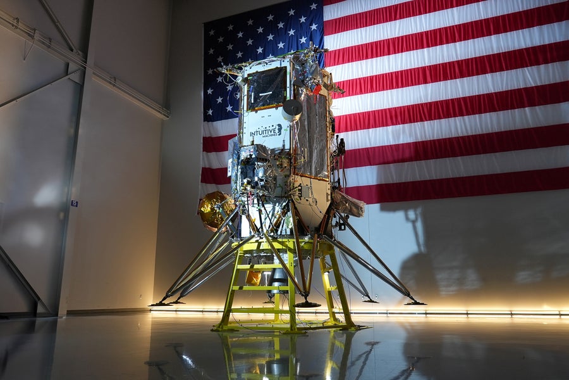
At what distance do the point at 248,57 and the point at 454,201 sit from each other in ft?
19.0

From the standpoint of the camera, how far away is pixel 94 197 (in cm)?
893

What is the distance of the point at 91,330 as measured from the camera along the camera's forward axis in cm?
455

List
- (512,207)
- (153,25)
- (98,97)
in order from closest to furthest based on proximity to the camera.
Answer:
(512,207), (98,97), (153,25)

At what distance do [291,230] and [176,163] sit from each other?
6673mm

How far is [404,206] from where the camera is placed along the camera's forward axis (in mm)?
8367

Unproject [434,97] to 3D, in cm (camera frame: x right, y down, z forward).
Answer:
(294, -182, 836)

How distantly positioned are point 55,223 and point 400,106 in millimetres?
6944

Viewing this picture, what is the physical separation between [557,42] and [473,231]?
3.73 meters

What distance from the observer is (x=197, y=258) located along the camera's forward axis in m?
4.86

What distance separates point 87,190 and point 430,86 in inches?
285

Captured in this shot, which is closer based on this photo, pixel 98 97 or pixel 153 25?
pixel 98 97

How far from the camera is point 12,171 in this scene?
7188mm

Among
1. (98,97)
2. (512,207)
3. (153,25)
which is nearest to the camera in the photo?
(512,207)

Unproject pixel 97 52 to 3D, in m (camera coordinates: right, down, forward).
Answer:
(-4.09, -2.98, 9.28)

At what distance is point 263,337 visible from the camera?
376 cm

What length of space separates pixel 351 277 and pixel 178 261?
13.9ft

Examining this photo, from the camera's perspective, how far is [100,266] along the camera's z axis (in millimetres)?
8984

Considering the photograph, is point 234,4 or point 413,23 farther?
point 234,4

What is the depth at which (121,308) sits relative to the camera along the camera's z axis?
30.8 feet

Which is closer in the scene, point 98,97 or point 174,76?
point 98,97

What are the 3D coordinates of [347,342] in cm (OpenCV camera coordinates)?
(49, 120, 334)

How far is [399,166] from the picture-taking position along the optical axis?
329 inches
